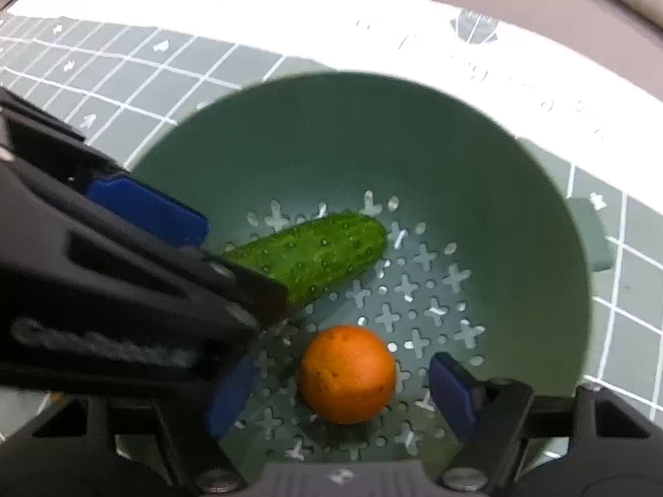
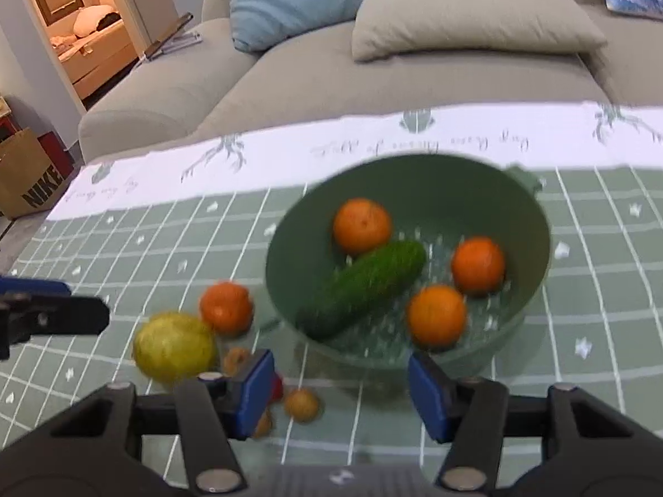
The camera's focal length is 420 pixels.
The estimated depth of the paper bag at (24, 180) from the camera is 152 centimetres.
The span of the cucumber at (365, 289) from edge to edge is 3 centimetres.
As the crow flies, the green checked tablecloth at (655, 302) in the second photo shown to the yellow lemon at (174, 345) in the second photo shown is 38 centimetres.
